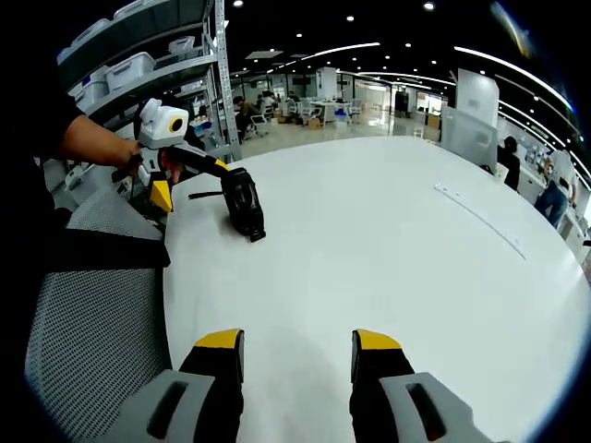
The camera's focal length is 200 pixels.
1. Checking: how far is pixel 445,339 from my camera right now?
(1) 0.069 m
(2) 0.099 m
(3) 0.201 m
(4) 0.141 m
4
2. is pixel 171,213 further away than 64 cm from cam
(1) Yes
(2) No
2
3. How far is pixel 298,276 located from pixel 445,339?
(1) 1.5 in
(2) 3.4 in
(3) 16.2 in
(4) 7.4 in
4
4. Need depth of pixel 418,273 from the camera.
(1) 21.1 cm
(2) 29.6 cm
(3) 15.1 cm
1
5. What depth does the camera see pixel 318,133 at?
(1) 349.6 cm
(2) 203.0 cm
1
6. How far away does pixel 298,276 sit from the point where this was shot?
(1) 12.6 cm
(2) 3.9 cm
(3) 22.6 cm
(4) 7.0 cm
3
